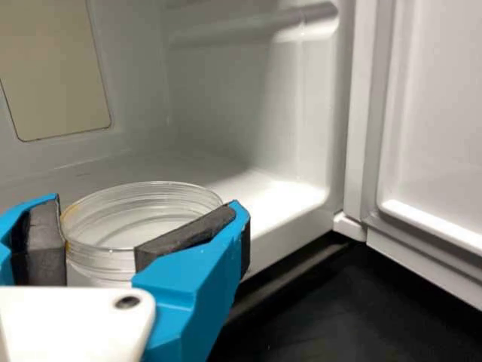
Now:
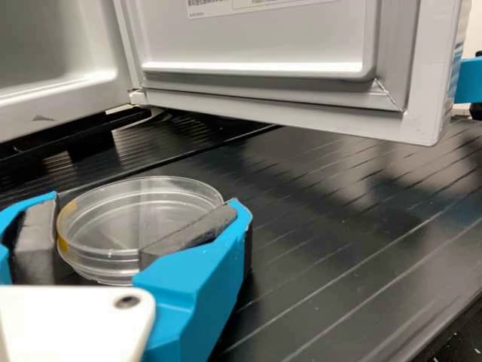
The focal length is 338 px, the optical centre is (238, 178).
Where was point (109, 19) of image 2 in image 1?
[336, 127]
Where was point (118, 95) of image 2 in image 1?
[323, 222]
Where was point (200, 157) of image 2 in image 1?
out of view
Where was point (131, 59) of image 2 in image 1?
[356, 183]
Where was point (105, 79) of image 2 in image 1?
[312, 205]
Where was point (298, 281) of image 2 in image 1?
out of view
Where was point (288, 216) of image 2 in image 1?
out of view
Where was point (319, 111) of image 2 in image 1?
out of view
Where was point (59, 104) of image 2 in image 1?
[258, 252]
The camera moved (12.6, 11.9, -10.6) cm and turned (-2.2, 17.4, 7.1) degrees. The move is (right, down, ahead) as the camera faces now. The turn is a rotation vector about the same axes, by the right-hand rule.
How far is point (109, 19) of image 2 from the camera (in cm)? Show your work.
Same point in image 1: (336, 127)
Lens distortion: small
Corrected for the turn = (336, 127) rotated by (2.2, -17.4, -7.1) degrees = (224, 111)
Disparity in x = 224 − 109 = 115 px
Pixels from centre = 224 − 238 = -14 px
Depth = (focal length × move right − pixels from centre × move ahead) / disparity = (338 × 12.6 − (-14) × (-10.6)) / 115 = (4258.8 − 148.4) / 115 = 4110.4 / 115 = 35.7 cm
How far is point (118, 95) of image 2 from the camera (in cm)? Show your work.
Same point in image 1: (323, 222)
Lens distortion: small
Corrected for the turn = (323, 222) rotated by (2.2, -17.4, -7.1) degrees = (223, 203)
Disparity in y = 203 − 95 = 108 px
Pixels from centre = 203 − 178 = 25 px
Depth = (focal length × move down − pixels from centre × move ahead) / disparity = (338 × 11.9 − 25 × (-10.6)) / 108 = (4022.2 − (-265)) / 108 = 4287.2 / 108 = 39.7 cm
